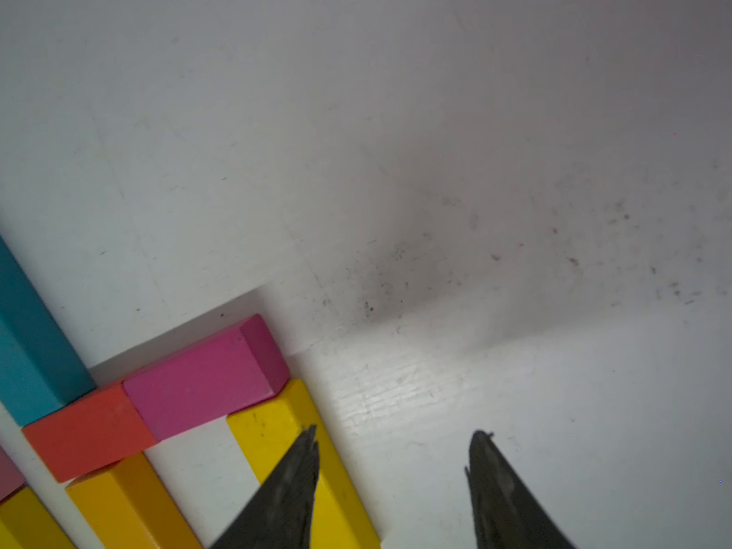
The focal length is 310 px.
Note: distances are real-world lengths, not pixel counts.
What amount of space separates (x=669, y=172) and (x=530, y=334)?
0.220ft

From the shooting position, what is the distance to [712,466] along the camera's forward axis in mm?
114

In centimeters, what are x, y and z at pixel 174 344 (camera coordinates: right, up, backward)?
(-8.2, -2.8, -13.8)

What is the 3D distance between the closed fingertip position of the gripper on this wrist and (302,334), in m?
0.053

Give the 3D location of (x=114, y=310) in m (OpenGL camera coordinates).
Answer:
(-0.107, -0.014, -0.138)

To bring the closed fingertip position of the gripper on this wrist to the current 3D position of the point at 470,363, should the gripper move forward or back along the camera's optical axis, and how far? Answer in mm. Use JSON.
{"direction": "forward", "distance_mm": 25}

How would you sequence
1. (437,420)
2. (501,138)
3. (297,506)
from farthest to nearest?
(437,420)
(501,138)
(297,506)

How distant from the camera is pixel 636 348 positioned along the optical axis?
4.29 inches

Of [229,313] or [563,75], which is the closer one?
[563,75]

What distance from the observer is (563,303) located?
0.359 ft

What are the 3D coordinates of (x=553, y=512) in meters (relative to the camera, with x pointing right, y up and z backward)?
(0.082, -0.097, -0.129)

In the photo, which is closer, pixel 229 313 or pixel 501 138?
pixel 501 138

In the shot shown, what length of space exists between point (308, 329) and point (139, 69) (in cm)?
10.6

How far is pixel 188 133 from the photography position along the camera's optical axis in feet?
0.380

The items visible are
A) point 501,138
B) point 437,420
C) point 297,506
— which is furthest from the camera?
point 437,420

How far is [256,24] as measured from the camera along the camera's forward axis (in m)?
0.105

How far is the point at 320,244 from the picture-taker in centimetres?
11.8

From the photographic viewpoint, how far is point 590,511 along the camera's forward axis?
0.126 m

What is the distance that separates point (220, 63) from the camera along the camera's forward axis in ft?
0.358

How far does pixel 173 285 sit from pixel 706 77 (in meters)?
0.198

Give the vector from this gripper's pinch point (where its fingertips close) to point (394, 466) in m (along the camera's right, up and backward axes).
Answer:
(0.007, -0.029, -0.041)

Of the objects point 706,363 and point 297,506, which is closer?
point 297,506

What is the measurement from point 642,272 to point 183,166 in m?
0.170

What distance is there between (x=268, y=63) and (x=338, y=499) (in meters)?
0.159

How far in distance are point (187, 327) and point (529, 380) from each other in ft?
0.466

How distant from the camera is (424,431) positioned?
5.12 inches

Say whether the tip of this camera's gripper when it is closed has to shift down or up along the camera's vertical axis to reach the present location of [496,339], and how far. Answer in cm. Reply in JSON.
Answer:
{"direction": "up", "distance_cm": 2.7}
